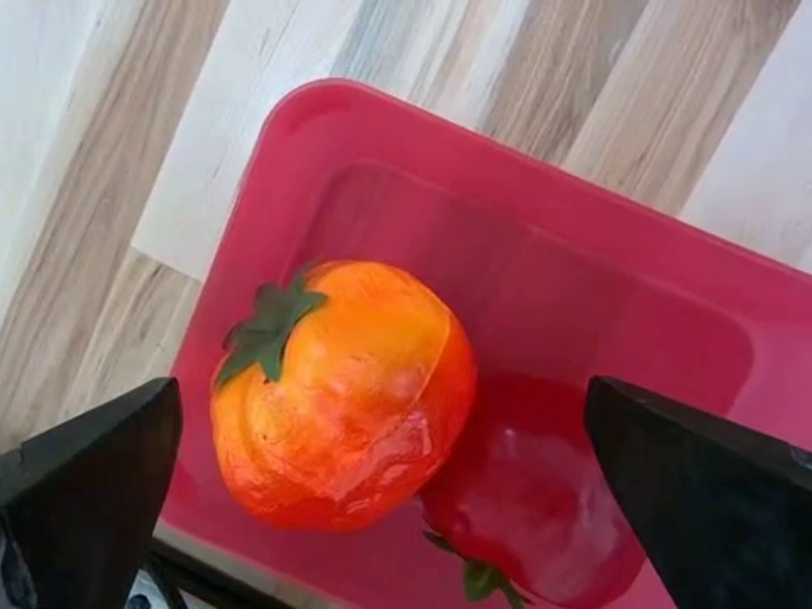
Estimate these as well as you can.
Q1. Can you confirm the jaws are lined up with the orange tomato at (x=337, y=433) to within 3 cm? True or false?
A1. true

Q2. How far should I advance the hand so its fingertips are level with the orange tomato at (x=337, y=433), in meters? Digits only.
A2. 0.014

